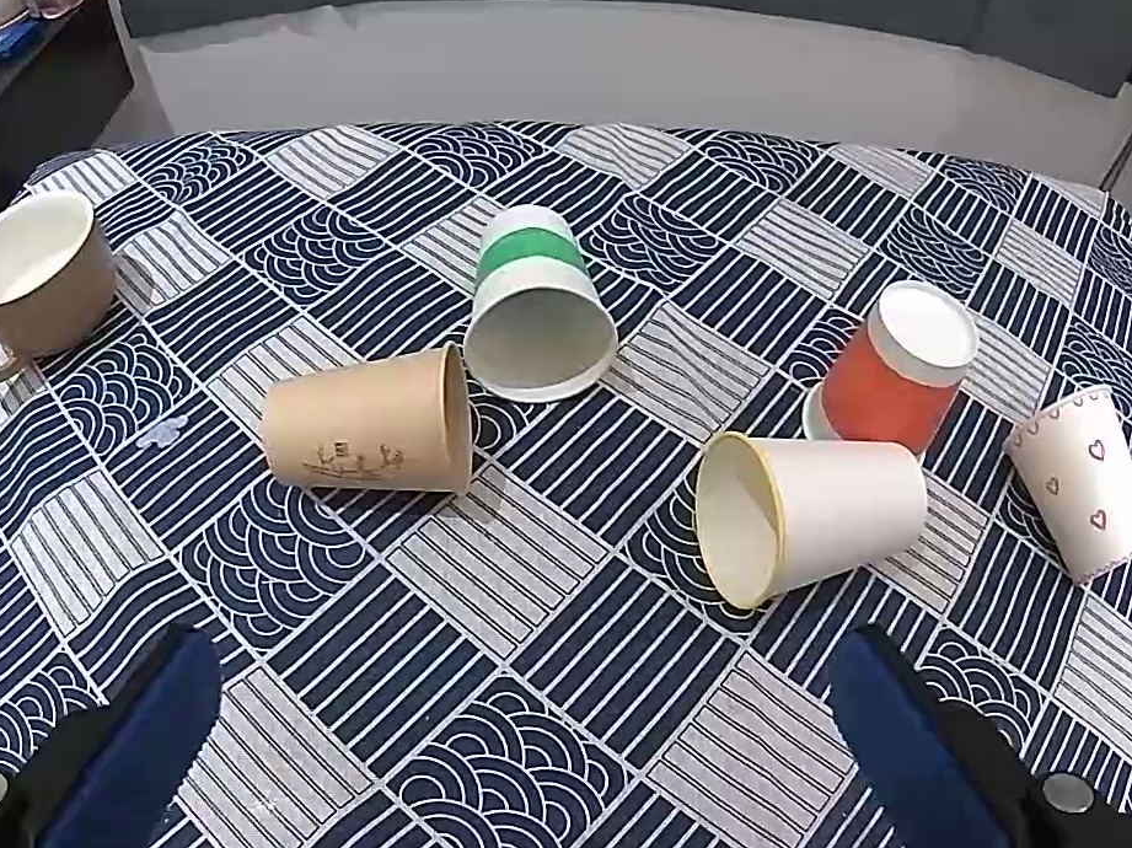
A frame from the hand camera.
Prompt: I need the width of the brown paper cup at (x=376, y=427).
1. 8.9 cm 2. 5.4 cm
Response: 2

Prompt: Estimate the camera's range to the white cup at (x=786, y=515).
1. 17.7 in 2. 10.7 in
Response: 2

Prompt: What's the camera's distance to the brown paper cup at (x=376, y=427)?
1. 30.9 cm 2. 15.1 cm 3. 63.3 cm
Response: 1

